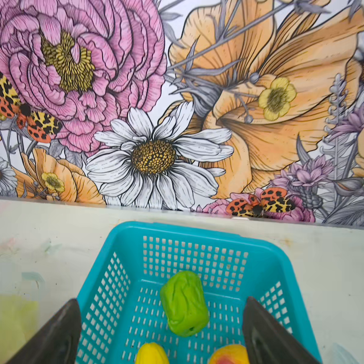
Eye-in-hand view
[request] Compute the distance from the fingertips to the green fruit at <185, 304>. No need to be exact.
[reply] ~21 cm
